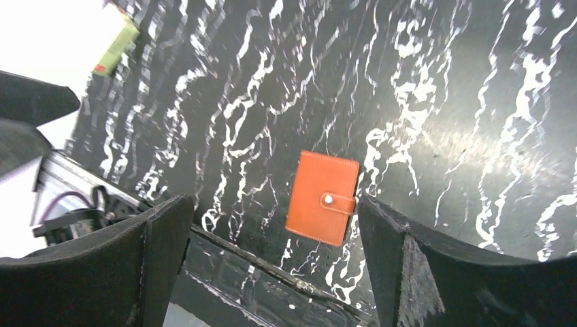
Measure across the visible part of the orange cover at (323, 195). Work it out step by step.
Physical size: about 10.4 cm
Opposite edges: (313, 239), (332, 157)
Size in pixels = sqrt((332 - 313)^2 + (239 - 157)^2) = 84 px
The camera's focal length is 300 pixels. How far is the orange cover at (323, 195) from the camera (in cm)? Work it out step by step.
Depth = focal length * physical size / size in pixels = 300 * 10.4 / 84 = 37.1 cm
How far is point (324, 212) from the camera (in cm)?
36.2
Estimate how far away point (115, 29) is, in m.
0.499
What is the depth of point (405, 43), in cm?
34.9
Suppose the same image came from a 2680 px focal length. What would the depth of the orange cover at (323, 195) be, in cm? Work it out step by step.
Depth = focal length * physical size / size in pixels = 2680 * 10.4 / 84 = 331.8 cm
